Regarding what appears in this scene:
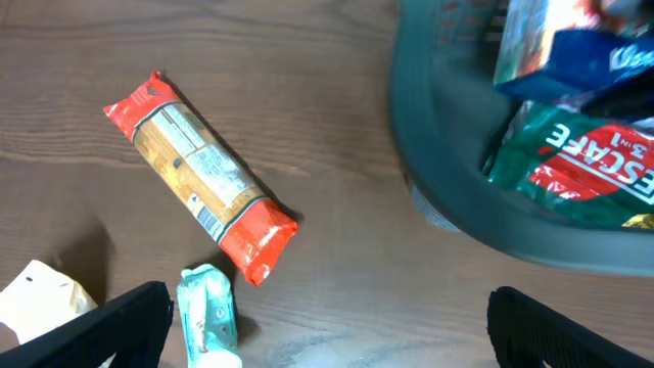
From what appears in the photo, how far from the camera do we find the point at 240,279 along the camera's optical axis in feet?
1.303

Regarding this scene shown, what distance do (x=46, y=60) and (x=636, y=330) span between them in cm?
84.0

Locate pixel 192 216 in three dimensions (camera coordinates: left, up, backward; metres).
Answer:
(0.172, -0.040, -0.420)

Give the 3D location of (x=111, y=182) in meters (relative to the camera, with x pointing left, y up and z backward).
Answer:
(0.289, 0.002, -0.439)

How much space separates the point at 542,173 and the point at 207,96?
0.418 meters

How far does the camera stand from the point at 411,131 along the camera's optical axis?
5.23 inches

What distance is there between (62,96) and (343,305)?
49.2 cm

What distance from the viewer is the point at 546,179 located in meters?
0.335

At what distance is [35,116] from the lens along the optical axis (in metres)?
0.473

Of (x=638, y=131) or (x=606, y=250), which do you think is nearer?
(x=606, y=250)

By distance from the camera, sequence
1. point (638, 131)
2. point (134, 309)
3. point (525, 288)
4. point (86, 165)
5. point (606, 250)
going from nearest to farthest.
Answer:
point (134, 309)
point (606, 250)
point (638, 131)
point (525, 288)
point (86, 165)

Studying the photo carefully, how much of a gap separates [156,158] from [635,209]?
51.2 cm

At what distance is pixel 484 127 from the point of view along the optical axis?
0.394 metres

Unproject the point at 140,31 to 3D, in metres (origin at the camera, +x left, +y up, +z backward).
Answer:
(0.282, 0.230, -0.493)

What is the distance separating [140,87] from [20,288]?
0.900ft

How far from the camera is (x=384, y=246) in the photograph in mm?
393

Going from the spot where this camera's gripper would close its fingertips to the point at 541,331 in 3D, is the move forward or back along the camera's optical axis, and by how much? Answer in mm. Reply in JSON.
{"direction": "back", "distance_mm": 25}

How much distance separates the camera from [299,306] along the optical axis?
38.5 cm

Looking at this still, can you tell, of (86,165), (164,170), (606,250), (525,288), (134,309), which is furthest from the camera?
(86,165)

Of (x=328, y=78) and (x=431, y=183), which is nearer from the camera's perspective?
(x=431, y=183)

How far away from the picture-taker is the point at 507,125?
0.391 meters

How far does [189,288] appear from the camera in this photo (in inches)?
14.10

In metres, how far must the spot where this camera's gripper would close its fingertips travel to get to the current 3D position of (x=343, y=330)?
0.311

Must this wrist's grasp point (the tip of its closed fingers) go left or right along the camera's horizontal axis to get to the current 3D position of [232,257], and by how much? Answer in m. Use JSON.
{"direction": "left", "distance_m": 0.108}

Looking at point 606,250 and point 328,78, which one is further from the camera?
point 328,78

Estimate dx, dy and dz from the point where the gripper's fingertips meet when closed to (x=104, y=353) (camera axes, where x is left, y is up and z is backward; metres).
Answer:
(0.048, -0.003, 0.024)

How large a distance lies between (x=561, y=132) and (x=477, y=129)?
0.302ft
